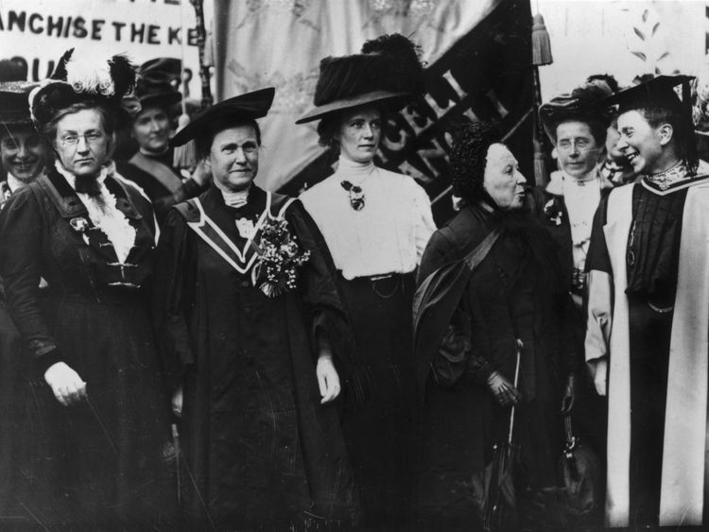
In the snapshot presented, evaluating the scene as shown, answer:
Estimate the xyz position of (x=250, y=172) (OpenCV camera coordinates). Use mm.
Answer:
(-660, -597, 6082)

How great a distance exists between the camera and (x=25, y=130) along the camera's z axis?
6.11 metres

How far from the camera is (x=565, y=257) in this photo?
637cm

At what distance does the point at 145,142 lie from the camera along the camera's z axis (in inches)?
245

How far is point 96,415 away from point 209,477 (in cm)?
80

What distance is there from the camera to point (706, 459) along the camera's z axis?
632 centimetres

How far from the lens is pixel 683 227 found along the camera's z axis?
6.30m

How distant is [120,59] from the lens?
6.16 metres

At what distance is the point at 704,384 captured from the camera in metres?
6.29

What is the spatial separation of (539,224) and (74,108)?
3095 mm

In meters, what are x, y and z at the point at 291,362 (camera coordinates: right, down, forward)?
(-0.39, 0.60, 5.96)

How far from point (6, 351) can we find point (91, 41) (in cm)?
207

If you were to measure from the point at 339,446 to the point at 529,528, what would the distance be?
53.7 inches

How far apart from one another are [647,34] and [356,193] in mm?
2327

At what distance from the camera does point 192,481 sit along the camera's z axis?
5.97m

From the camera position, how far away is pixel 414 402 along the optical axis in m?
6.16

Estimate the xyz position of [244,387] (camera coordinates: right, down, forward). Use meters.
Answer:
(-0.68, 0.76, 5.91)

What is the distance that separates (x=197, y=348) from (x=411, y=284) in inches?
56.3
